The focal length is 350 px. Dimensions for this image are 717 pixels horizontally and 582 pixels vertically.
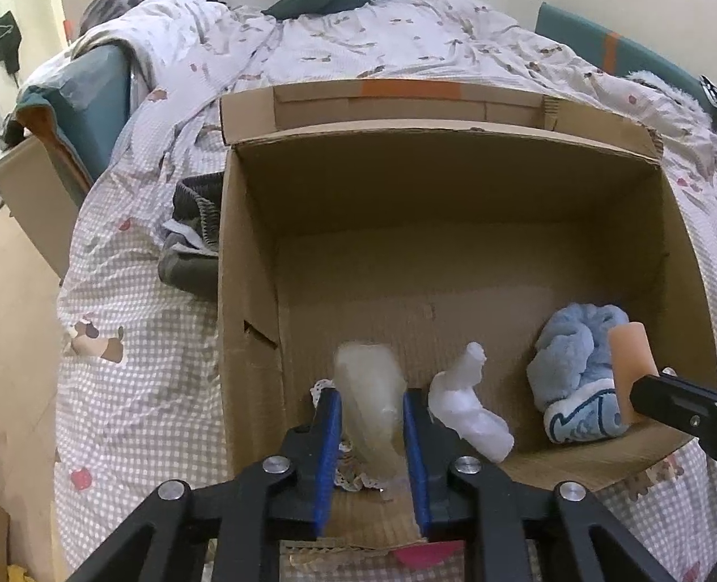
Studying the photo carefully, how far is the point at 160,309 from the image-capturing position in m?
0.27

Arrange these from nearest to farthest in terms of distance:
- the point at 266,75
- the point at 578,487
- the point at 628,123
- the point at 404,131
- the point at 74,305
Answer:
the point at 578,487 → the point at 404,131 → the point at 628,123 → the point at 74,305 → the point at 266,75

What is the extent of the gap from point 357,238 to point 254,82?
0.58m

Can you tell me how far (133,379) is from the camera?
23.3 cm

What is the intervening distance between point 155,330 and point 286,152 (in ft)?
0.63

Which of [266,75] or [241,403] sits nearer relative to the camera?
[241,403]

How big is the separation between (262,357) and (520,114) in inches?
13.65

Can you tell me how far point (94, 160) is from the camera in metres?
0.35

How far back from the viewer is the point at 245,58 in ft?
2.22

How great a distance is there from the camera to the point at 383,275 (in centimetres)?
24.4

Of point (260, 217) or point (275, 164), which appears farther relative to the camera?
point (260, 217)

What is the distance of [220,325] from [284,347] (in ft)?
0.34

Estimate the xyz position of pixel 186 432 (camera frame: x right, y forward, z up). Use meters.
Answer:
(-0.121, 0.208, -0.097)

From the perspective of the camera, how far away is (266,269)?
20.9 centimetres

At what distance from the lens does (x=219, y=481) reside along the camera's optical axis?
18.8cm

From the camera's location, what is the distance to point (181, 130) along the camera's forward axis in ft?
1.39

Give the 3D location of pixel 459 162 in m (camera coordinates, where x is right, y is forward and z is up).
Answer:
(0.056, 0.183, 0.073)

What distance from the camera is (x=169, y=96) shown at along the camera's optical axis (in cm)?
45.3

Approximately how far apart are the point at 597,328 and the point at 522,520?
7.24 inches

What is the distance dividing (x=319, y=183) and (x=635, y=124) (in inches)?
9.77

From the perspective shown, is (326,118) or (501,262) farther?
(326,118)

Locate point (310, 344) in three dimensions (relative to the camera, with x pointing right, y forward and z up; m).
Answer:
(-0.032, 0.228, -0.035)

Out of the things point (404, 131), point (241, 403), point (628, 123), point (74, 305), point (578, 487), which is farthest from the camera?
point (74, 305)
